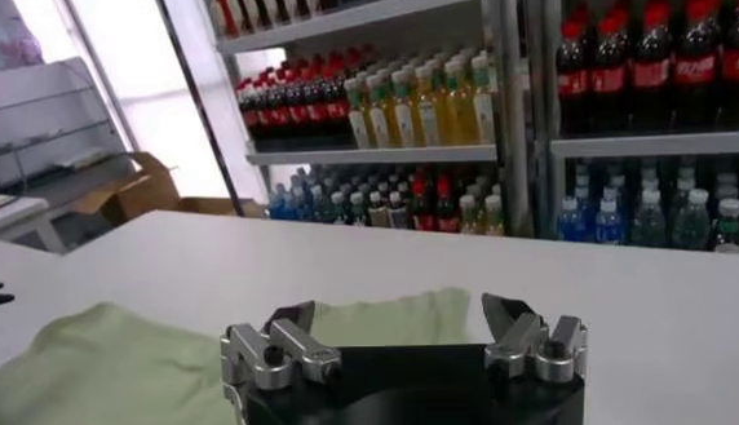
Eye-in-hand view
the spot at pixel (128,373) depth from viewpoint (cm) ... 44.6
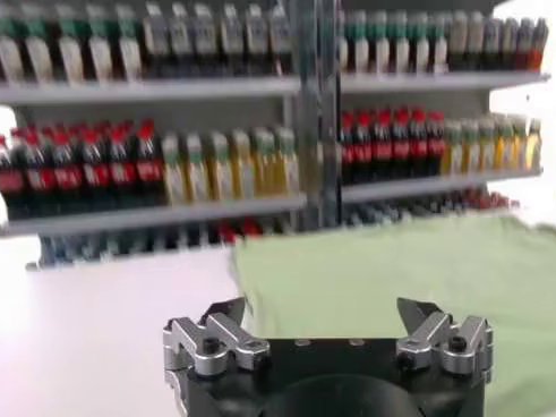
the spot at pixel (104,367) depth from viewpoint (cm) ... 32.4
